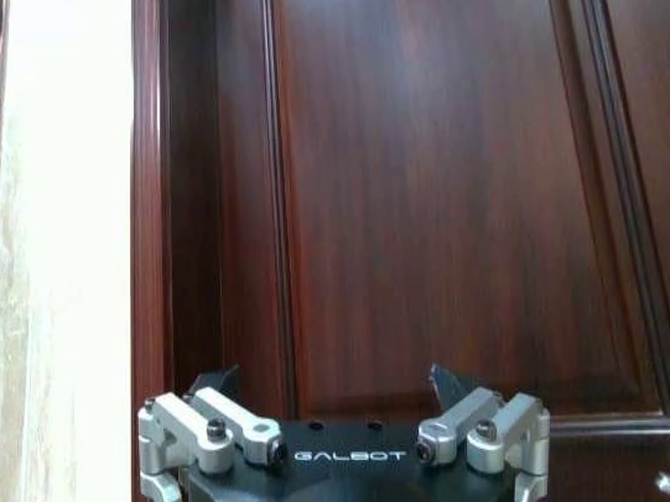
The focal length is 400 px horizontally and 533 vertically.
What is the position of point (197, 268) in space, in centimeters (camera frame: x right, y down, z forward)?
(-21.9, 2.1, 63.2)

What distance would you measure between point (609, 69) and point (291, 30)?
44.2 centimetres

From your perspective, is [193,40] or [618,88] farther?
[193,40]

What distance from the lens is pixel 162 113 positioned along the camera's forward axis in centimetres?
62.4

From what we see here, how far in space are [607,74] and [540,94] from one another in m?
0.059

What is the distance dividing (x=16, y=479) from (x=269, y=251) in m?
0.618

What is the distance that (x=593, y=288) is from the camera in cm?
40.1

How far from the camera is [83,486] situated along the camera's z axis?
2.127ft

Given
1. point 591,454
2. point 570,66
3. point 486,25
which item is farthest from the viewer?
point 486,25

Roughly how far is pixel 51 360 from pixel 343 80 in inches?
26.76

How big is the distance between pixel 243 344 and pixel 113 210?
31.7 centimetres

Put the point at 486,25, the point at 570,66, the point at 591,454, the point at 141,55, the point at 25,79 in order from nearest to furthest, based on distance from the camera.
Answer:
the point at 591,454 → the point at 570,66 → the point at 486,25 → the point at 141,55 → the point at 25,79

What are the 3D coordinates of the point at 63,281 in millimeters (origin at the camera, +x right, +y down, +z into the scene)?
(-535, 45, 765)

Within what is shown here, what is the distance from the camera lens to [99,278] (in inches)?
27.59

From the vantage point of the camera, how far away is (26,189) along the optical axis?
85.5cm

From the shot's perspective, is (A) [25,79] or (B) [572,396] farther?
(A) [25,79]

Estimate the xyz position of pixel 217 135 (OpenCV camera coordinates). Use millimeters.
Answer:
(-210, -155, 707)

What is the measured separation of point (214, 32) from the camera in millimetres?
742

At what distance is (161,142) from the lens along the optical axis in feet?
2.016

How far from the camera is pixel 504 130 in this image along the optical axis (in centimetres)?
46.1

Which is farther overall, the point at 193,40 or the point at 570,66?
the point at 193,40

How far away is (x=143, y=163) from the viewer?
0.622 meters

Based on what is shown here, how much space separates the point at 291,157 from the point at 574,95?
369 millimetres
